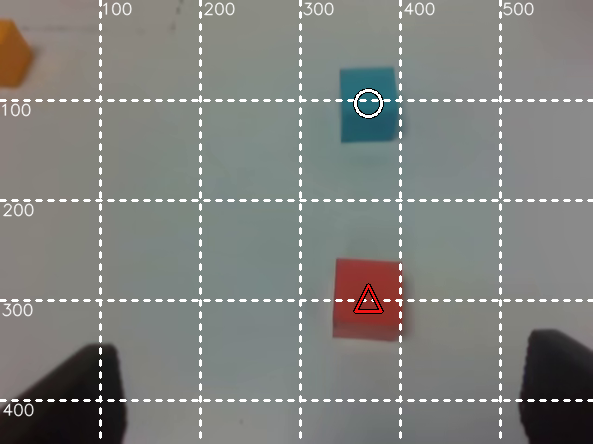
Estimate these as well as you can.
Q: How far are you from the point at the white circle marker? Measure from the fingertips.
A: roughly 30.2 cm
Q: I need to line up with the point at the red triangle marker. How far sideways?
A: right by 4.3 cm
